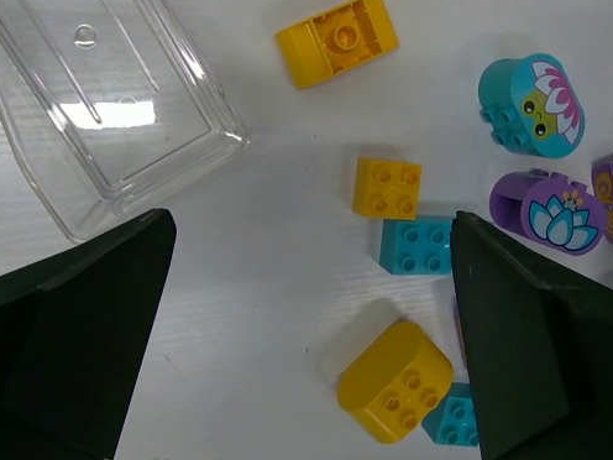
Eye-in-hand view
Is pulling the yellow brick at 399,380 to the left in the photo a way to move it away from the teal oval lego at 532,108?

yes

If a robot told to pick up whichever of the yellow brick at 399,380 or the teal oval lego at 532,108 is on the left grabbed the wrong one, which did it grab?

the teal oval lego

Placing a thin print of this photo face up on a lightbox and looking down, which side would the purple lego at 541,207 appear on: left or right?

right

